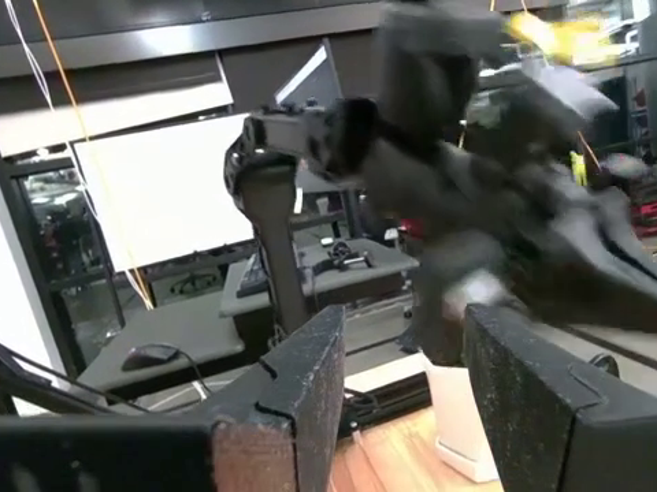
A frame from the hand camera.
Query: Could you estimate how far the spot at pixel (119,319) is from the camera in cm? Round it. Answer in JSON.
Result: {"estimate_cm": 360}
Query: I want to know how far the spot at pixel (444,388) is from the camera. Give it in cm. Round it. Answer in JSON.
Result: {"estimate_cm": 50}
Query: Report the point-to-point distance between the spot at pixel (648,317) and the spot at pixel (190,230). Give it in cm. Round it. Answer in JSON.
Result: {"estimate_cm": 350}
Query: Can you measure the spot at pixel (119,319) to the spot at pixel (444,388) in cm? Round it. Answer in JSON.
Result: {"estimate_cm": 358}
